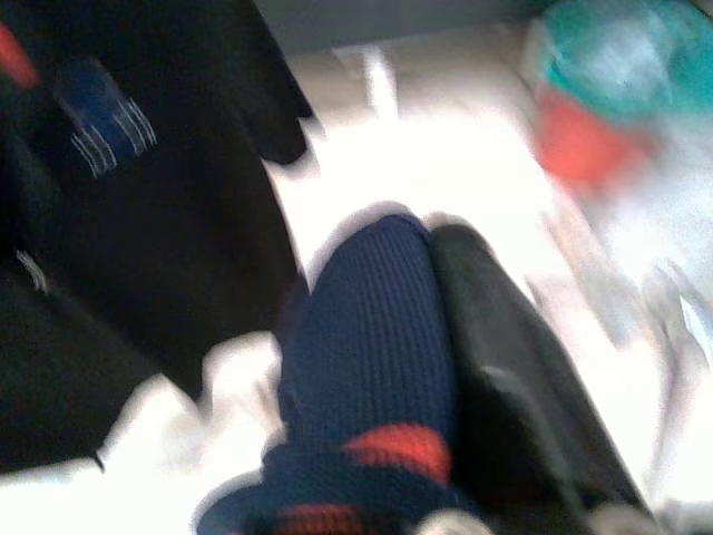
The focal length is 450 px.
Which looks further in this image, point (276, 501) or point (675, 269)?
point (675, 269)

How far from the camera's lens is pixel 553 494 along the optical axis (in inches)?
2.50

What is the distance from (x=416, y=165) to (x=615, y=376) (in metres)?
0.583

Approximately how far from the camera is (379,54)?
2.991ft

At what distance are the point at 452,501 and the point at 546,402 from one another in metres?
0.021

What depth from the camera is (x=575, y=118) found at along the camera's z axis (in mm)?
814

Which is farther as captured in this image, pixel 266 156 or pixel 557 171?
pixel 557 171

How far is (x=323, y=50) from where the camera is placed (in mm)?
893

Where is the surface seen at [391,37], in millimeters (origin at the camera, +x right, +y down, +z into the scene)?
(68, -448, 888)

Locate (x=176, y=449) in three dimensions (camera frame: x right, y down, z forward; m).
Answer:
(-0.292, 0.300, 0.727)

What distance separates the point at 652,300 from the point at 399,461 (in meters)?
0.925

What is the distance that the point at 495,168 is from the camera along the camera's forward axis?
3.332ft

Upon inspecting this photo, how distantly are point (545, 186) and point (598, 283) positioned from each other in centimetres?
24.0

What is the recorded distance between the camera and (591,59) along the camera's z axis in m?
0.844

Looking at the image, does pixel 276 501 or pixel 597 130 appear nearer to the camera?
pixel 276 501

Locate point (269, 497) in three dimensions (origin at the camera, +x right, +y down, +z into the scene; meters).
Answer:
(-0.012, 0.033, 0.063)

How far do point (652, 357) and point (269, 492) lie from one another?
0.882 metres

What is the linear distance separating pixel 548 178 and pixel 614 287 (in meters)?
0.257

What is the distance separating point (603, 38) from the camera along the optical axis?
0.863 metres

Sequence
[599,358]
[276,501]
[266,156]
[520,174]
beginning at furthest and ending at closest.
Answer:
[520,174]
[599,358]
[266,156]
[276,501]

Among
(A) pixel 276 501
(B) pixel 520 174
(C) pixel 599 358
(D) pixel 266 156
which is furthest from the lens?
(B) pixel 520 174

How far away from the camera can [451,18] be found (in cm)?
87.4

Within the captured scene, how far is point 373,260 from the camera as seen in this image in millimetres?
70
